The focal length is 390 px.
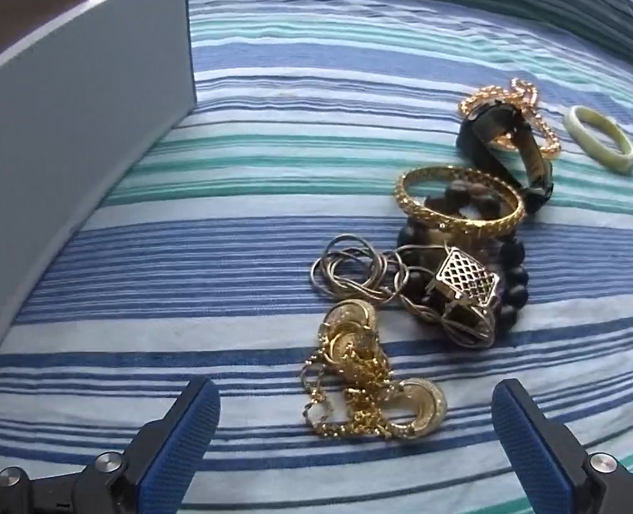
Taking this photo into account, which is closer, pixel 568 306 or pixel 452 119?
pixel 568 306

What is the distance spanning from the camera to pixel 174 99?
21.3 centimetres

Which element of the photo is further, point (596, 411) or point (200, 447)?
point (596, 411)

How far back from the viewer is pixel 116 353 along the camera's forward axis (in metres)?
0.14

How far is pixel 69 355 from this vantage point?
13.7 cm

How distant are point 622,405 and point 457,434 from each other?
0.09 metres

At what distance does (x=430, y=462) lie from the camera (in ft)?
0.41

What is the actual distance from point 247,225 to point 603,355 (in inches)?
7.44

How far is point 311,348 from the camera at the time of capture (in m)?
0.15

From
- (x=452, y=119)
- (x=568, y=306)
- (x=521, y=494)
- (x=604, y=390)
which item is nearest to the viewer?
(x=521, y=494)

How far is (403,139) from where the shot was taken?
229 millimetres

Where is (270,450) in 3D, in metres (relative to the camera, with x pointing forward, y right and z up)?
(0.124, -0.017, -0.068)

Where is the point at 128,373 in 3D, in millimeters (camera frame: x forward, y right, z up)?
(136, -75, -45)

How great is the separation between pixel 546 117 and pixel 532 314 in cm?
20.7

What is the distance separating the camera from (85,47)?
0.428 ft

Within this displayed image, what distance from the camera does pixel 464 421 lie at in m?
0.13

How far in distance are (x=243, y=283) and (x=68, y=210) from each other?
0.326 ft

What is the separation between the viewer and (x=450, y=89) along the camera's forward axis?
10.85 inches

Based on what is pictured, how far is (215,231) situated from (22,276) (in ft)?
0.33

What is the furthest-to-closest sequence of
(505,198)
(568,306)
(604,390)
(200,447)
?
(505,198), (568,306), (604,390), (200,447)

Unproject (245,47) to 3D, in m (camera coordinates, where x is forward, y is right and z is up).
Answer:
(0.293, -0.063, 0.178)

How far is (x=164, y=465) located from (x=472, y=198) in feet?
0.57

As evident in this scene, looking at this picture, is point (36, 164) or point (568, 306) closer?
point (36, 164)
